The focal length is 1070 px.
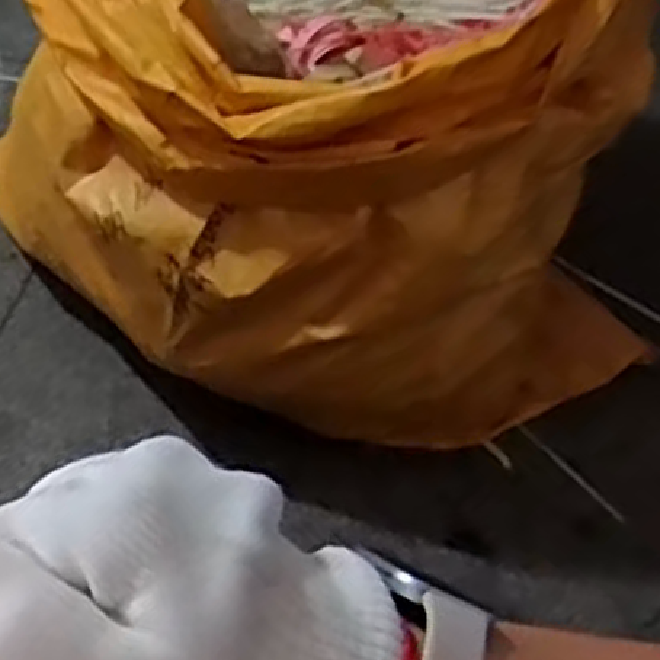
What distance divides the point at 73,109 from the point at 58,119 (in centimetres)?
4.9

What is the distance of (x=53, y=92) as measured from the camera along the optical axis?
1176mm

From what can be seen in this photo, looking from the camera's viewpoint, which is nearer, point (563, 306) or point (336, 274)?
point (336, 274)

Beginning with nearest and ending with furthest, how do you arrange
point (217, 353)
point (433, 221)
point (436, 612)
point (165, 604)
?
1. point (165, 604)
2. point (436, 612)
3. point (433, 221)
4. point (217, 353)

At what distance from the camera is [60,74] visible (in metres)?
1.149

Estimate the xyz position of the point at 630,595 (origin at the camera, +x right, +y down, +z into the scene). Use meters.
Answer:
(0.343, 0.303, 1.271)

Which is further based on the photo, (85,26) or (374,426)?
(374,426)

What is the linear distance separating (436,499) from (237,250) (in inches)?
17.34

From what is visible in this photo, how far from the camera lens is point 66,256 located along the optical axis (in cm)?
131.6

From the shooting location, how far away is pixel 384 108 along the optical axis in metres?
0.968

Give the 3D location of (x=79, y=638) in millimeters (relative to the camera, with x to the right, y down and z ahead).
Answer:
(-62, 76, 265)

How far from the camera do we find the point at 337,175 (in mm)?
1047

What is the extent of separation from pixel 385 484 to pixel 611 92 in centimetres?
55.6

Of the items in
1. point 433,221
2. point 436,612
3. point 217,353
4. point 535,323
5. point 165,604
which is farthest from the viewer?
point 535,323

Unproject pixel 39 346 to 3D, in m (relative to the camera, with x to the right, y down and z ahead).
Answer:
(-0.399, 0.023, 1.447)

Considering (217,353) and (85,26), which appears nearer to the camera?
(85,26)

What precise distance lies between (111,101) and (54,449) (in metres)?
0.466

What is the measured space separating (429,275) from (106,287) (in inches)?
15.56

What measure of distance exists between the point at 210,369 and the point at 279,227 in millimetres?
213

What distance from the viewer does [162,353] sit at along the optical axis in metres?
1.244

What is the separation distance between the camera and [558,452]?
135.4 cm

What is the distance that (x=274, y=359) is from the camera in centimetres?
117.3

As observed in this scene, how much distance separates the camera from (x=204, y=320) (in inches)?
45.80
